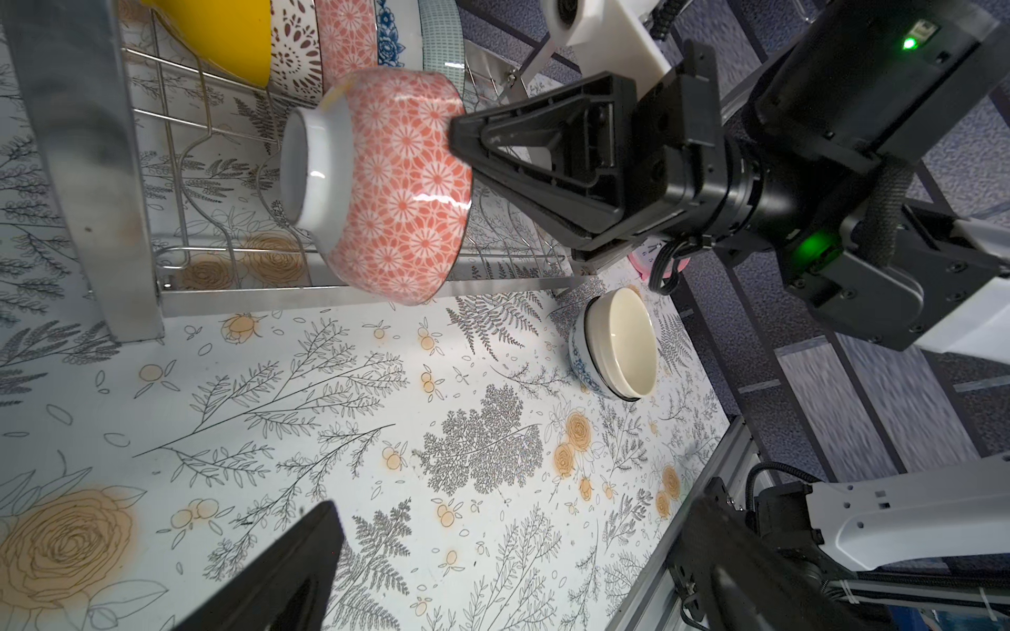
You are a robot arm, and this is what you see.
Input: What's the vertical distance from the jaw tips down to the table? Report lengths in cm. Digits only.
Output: 18.9
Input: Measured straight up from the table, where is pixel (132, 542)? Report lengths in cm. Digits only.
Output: 0.0
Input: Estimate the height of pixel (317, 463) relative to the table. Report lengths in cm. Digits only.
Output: 0.0
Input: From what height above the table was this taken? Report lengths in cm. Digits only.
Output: 27.3
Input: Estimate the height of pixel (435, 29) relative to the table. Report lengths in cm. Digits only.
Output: 12.4
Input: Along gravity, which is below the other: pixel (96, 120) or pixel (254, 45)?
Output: pixel (254, 45)
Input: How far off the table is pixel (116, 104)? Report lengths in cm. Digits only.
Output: 15.3
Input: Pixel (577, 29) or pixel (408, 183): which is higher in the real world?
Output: pixel (577, 29)
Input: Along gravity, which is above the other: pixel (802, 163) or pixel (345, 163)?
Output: pixel (802, 163)
